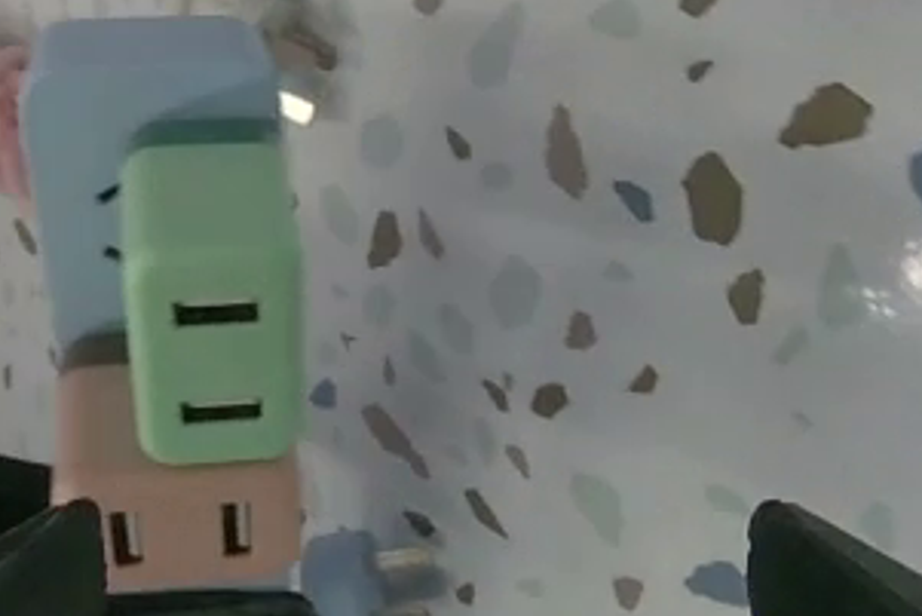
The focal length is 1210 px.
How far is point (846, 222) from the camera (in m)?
0.225
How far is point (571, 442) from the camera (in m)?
0.299
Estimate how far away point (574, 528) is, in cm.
30.7
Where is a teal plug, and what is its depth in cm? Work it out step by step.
Pixel: (209, 209)
Endpoints: (209, 142), (218, 463)
Apparent size = √((218 - 209)² + (463 - 142)²) = 321 px
Real size ≈ 5.1 cm
Distance from the camera = focal length × real size / apparent size = 1210 × 5.1 / 321 = 19.2 cm
